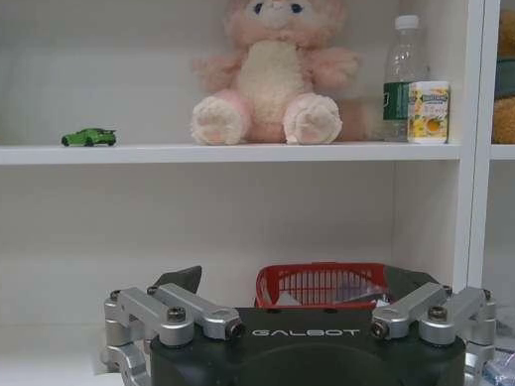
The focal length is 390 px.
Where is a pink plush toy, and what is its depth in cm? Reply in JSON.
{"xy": [282, 22], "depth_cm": 56.2}
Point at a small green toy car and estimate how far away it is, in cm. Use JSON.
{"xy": [91, 136], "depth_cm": 51.6}
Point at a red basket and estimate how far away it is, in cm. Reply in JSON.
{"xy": [319, 285], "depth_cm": 72.9}
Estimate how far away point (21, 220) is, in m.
0.710
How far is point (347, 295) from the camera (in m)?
0.719
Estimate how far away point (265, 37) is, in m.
0.570
